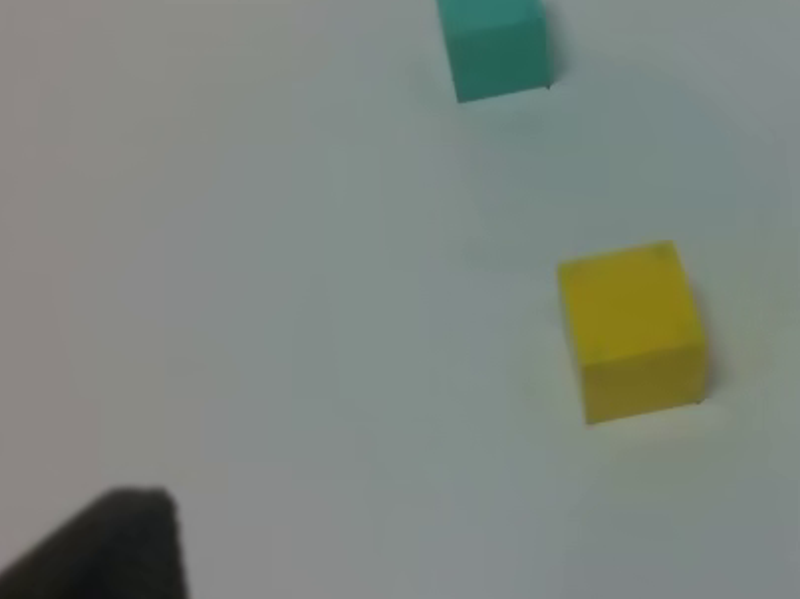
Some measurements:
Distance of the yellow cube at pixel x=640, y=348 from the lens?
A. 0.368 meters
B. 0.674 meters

A

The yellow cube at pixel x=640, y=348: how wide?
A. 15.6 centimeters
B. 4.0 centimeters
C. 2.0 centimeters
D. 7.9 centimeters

B

